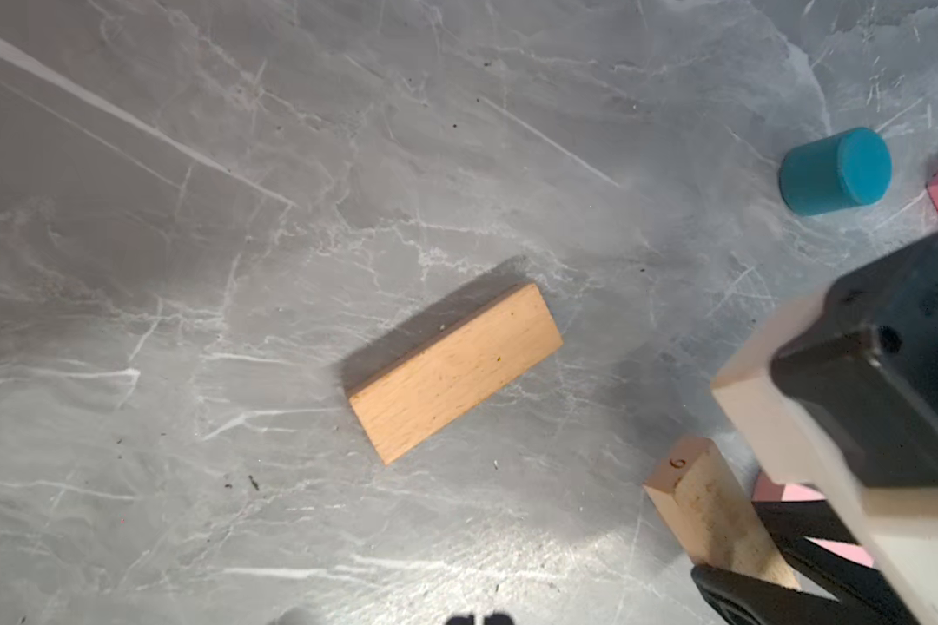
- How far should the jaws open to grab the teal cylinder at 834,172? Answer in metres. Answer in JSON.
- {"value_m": 0.028}
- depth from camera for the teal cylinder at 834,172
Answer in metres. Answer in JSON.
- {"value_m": 0.235}
